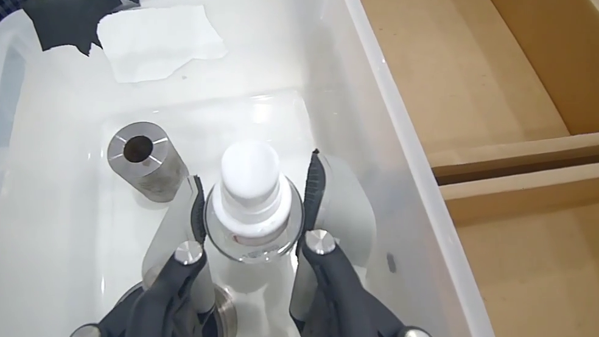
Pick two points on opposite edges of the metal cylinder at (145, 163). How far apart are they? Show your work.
True size ≈ 3.5 cm
Opposite edges: (129, 183), (168, 137)
Size in the image = √((168 − 129)² + (183 − 137)²) = 60 px
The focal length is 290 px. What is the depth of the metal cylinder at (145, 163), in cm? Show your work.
Depth = focal length × true size ÷ size in the image = 290 × 3.5 ÷ 60 = 16.9 cm
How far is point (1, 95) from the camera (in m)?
0.14
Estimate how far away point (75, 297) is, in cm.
18.2
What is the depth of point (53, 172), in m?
0.19
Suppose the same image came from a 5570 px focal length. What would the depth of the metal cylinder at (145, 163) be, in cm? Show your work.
Depth = focal length × true size ÷ size in the image = 5570 × 3.5 ÷ 60 = 324.9 cm
